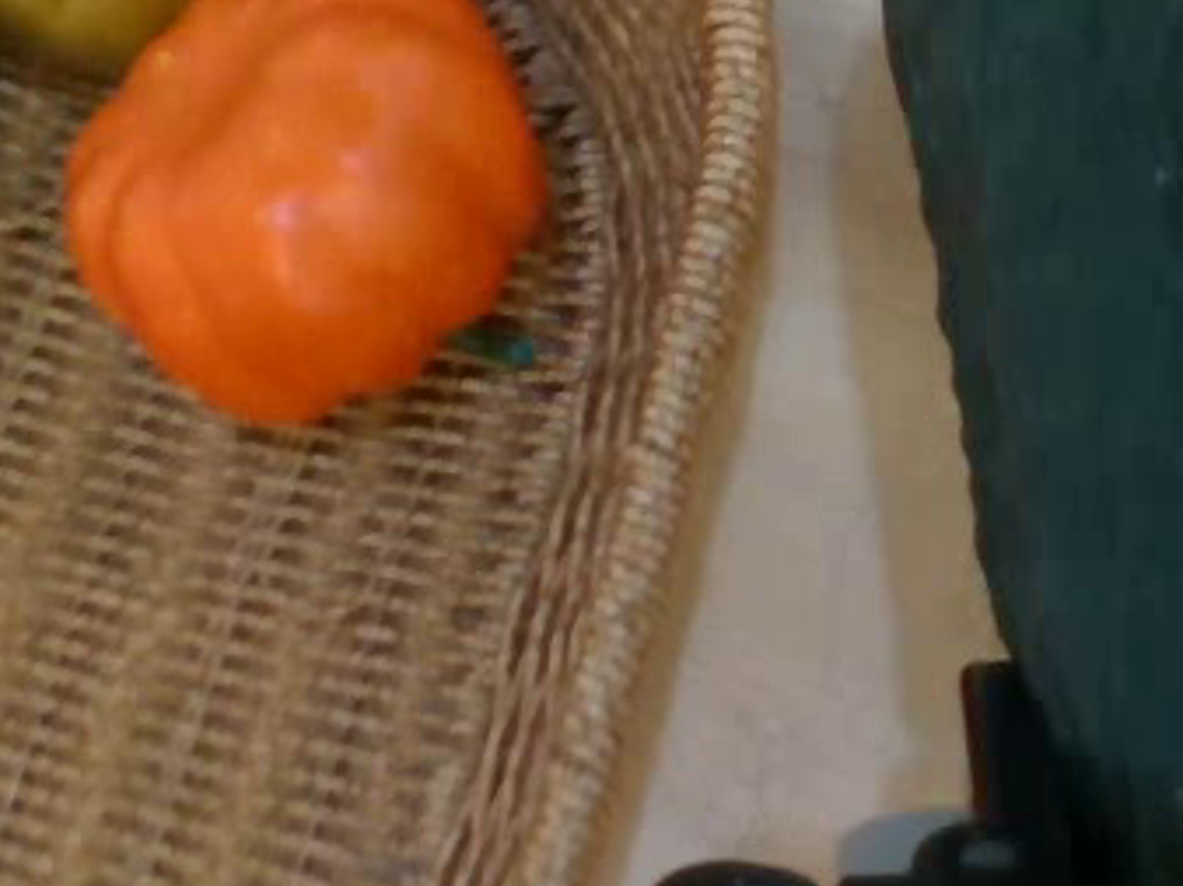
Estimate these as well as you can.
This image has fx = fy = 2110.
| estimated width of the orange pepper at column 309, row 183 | 0.077 m. |
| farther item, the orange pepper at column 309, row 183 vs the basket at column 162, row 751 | The basket. |
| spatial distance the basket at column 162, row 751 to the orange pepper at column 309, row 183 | 0.114 m. |
